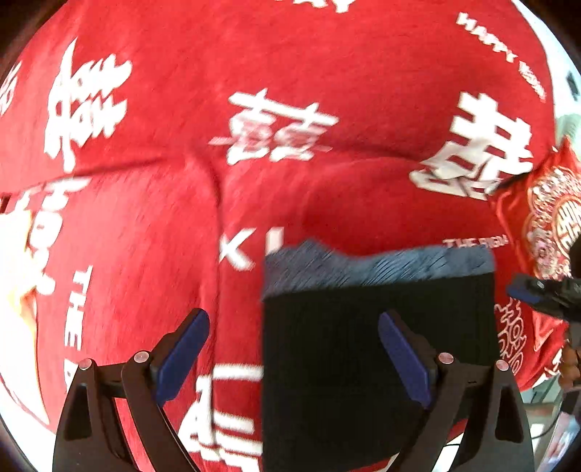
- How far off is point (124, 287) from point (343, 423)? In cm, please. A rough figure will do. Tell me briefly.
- Around 26 centimetres, point to point.
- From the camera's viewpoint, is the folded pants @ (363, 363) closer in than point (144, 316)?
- yes
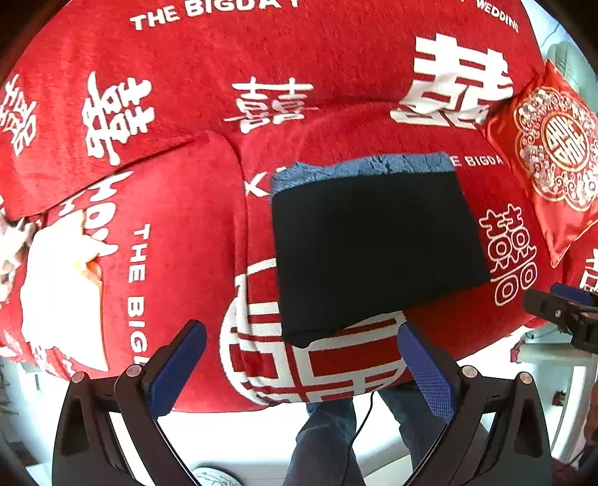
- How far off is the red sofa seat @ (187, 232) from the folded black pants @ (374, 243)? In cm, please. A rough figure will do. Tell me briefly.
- Around 28 centimetres, point to point.
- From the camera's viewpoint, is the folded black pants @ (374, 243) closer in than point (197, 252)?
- yes
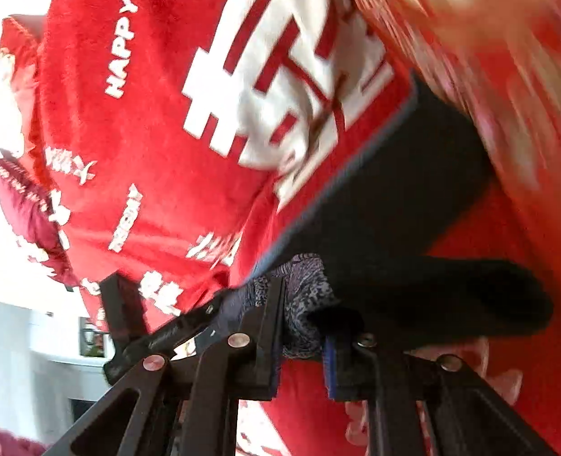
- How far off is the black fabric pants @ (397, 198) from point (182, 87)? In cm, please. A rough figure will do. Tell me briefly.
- Around 31 centimetres, point to point.
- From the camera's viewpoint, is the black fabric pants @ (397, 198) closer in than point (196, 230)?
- yes
